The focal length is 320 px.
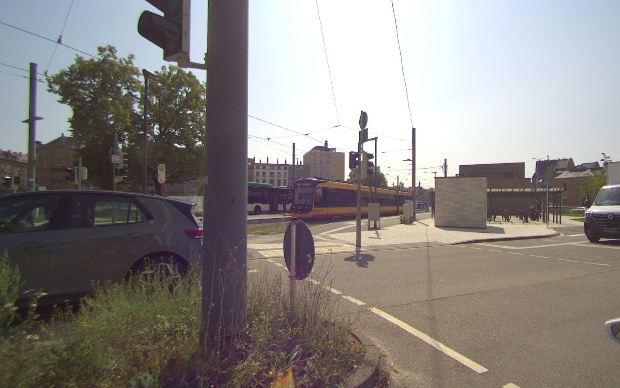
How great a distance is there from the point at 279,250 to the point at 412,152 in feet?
61.6

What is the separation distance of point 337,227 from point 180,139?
36.1 m

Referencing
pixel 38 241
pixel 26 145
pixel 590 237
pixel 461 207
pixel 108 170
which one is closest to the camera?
pixel 38 241

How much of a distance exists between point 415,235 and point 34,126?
17.3 meters

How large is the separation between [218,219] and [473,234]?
523 inches

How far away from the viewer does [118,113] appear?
3780 cm

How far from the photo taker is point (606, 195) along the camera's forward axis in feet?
44.8

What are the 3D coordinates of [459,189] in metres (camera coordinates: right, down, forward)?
(8.54, -0.37, 18.44)

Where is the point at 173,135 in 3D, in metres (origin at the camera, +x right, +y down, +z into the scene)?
(-18.84, -7.92, 43.15)

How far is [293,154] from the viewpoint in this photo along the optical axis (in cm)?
3219

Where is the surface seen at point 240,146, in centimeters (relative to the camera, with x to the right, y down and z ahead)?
(-57, -37, 250)

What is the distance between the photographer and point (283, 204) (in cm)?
3303

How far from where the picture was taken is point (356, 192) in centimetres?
1111

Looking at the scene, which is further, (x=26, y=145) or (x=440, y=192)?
(x=440, y=192)

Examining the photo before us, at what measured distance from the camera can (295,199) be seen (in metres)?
25.9

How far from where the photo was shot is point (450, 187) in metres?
18.7

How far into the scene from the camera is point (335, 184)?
91.7ft

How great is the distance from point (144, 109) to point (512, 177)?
148 feet

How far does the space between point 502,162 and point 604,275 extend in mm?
50402

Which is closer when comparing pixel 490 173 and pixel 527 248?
pixel 527 248

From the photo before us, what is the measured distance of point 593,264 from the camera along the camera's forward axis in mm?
7276

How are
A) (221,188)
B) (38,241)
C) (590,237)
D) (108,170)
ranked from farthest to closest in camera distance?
(108,170) → (590,237) → (38,241) → (221,188)

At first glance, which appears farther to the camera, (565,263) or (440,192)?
(440,192)
